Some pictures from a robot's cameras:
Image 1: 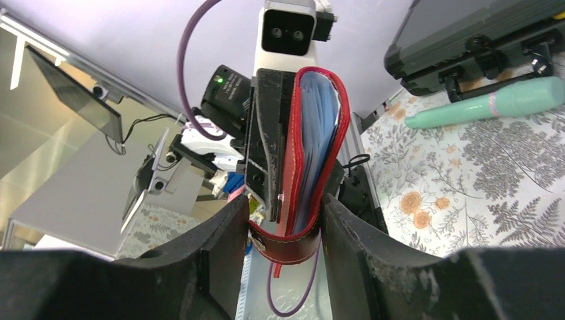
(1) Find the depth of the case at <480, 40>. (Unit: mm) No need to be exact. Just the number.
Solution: 406
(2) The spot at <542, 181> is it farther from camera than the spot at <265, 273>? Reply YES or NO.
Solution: NO
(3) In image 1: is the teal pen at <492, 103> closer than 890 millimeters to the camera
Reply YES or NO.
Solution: YES
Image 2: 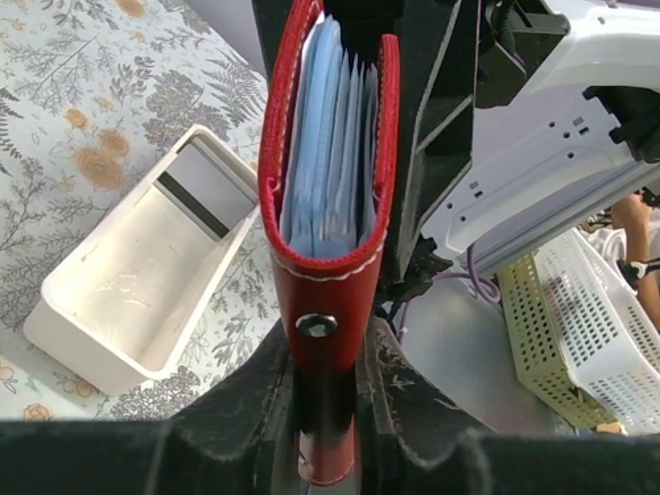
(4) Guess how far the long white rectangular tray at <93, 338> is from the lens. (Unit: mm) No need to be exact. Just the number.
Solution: 354
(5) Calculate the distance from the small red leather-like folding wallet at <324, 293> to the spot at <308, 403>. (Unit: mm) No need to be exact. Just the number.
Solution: 39
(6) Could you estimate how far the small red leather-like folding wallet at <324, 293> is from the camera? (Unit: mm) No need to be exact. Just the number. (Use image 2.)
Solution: 87
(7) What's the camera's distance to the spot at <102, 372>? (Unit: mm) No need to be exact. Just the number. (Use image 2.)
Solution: 380
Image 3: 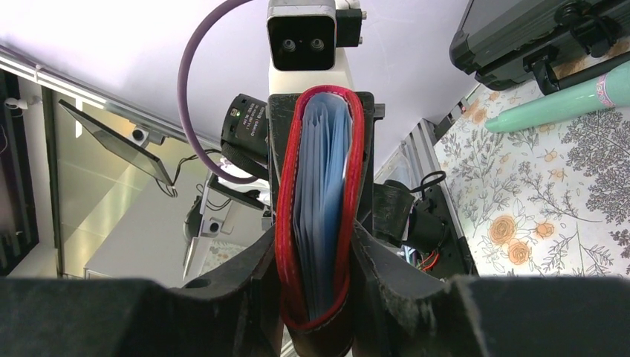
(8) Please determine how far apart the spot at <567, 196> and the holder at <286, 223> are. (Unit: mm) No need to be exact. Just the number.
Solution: 376
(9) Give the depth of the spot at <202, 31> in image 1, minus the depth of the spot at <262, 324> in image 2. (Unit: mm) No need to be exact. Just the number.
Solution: 108
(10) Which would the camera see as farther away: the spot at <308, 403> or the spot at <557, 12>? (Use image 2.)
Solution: spot at <557, 12>
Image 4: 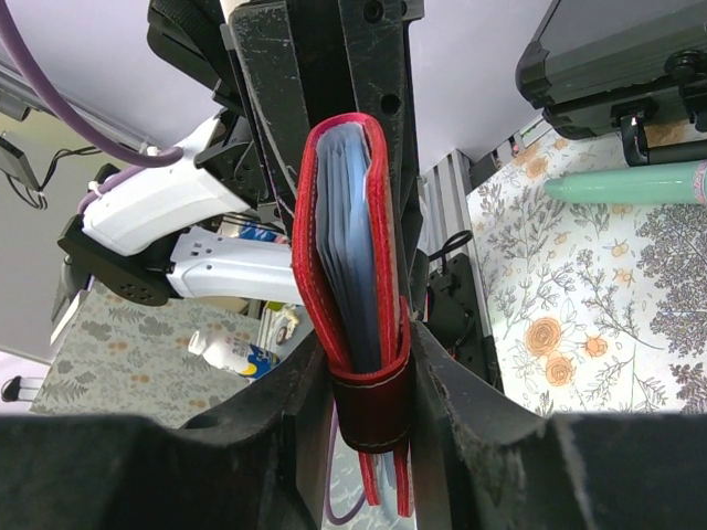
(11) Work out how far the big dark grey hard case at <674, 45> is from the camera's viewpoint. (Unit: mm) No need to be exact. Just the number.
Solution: 355
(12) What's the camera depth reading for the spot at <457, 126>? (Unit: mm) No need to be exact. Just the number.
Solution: 701
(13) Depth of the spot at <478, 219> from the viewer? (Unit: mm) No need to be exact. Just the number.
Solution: 614
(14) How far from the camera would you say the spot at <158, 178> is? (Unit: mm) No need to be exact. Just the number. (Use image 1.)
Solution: 836
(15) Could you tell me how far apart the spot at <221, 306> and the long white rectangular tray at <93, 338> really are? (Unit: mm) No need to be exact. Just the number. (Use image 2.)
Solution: 182
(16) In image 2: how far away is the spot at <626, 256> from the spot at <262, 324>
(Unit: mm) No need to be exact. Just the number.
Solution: 1296
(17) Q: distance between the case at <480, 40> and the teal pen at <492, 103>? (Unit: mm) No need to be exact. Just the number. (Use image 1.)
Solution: 94
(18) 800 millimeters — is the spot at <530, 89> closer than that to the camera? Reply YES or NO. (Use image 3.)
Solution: YES
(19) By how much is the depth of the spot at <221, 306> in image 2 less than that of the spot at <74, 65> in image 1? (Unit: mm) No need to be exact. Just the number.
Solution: 173
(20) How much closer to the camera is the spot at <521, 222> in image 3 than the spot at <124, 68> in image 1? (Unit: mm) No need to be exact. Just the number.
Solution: 334
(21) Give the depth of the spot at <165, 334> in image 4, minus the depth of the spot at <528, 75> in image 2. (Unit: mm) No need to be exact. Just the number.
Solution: 1917
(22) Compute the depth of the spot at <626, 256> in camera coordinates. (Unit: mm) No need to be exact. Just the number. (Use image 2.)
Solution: 1516
